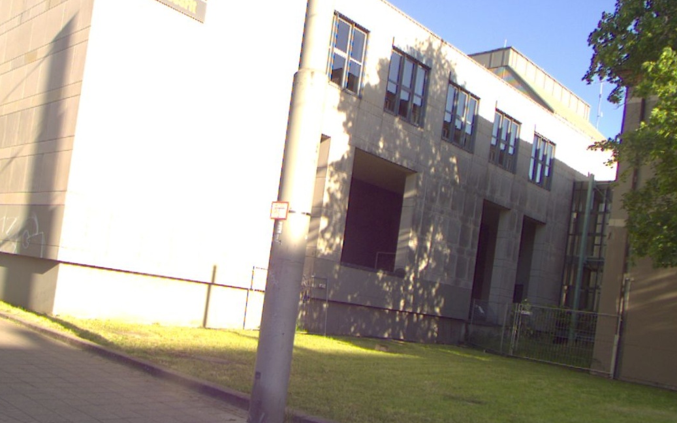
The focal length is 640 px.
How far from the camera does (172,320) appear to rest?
1724cm

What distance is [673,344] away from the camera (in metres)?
21.5

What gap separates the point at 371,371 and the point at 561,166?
25628 millimetres

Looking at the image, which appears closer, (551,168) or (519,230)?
(519,230)

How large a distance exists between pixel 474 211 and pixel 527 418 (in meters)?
19.6

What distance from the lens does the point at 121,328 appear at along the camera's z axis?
14003 mm

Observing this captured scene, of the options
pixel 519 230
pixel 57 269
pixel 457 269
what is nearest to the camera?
pixel 57 269

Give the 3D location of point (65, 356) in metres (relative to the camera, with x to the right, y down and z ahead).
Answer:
(-4.46, 2.27, 9.88)

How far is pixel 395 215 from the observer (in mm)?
32254

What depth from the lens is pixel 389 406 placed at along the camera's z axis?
924 centimetres

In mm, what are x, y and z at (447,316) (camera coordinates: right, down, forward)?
(4483, 4283, 27894)

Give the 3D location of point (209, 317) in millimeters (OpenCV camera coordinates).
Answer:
(-3740, 2942, 18235)

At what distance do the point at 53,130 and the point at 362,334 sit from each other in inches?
512

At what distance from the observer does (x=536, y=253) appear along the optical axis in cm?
3485

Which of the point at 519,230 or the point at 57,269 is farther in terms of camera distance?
the point at 519,230

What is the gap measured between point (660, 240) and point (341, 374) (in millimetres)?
7043

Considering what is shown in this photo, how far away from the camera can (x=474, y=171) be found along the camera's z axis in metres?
29.2

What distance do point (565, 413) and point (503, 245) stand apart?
20.9 meters

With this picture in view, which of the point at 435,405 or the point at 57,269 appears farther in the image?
the point at 57,269

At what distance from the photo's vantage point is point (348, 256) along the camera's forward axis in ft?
96.9

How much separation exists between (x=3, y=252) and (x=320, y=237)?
995 centimetres

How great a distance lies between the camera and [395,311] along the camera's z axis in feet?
82.1

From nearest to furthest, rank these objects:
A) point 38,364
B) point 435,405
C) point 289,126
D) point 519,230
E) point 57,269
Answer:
point 289,126 → point 38,364 → point 435,405 → point 57,269 → point 519,230
